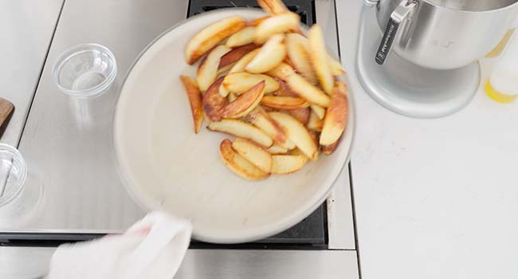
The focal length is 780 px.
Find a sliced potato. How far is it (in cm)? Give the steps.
Location: (319, 58)
Endpoints: (312, 25), (328, 94)
Apparent size = √((328 − 312)² + (94 − 25)²) = 71 px
Real size ≈ 8.0 cm
Depth = focal length × real size / apparent size = 780 × 8.0 / 71 = 87.9 cm
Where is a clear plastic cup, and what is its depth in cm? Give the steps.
Location: (85, 70)
Endpoints: (53, 77), (116, 64)
Apparent size = √((116 − 53)² + (77 − 64)²) = 64 px
Real size ≈ 8.6 cm
Depth = focal length × real size / apparent size = 780 × 8.6 / 64 = 104.8 cm
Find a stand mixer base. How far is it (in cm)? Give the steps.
Location: (410, 78)
Endpoints: (358, 53), (465, 105)
Apparent size = √((465 − 358)² + (105 − 53)²) = 119 px
Real size ≈ 15.6 cm
Depth = focal length × real size / apparent size = 780 × 15.6 / 119 = 102.3 cm
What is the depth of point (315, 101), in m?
0.889
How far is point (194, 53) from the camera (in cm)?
96.0
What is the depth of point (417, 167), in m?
0.977
